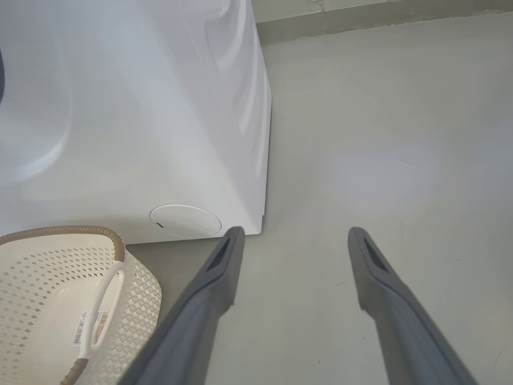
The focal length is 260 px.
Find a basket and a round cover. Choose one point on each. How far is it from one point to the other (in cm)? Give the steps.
Basket: at (26, 277), depth ≈ 42.7 cm
Round cover: at (185, 220), depth ≈ 41.0 cm
Offset across the image ≈ 30.5 cm
Depth offset = 42.7 - 41.0 = 1.7 cm
Distance = √(offset across the image² + depth offset²) = √(30.5² + 1.7²) = 30.5 cm
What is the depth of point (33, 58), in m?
0.21
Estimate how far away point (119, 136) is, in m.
0.26
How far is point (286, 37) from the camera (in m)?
0.85
